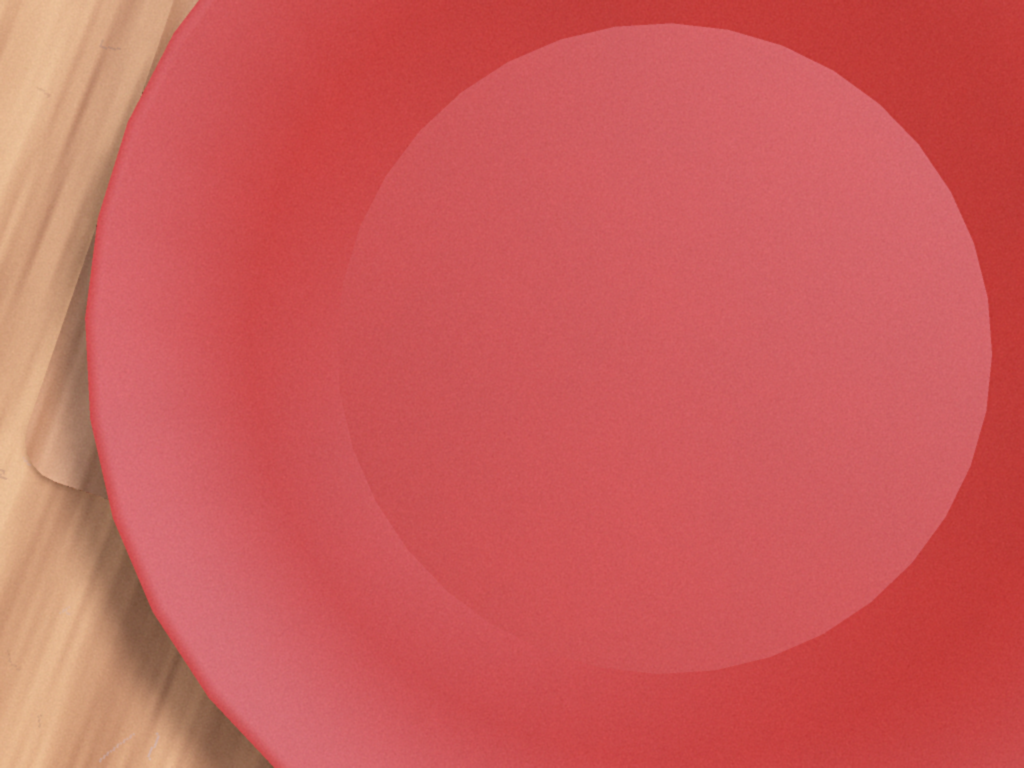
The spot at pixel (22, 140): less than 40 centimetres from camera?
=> Nope.
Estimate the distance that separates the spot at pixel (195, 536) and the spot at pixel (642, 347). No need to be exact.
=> 10 centimetres.
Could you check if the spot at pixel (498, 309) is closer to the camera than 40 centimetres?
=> Nope.
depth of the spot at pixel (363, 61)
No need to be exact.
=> 88 centimetres.
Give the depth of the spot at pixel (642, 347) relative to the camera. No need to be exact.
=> 88 centimetres.
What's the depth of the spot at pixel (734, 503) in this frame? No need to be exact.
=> 88 centimetres.
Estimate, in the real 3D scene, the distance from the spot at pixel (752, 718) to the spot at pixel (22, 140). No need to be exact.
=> 20 centimetres.
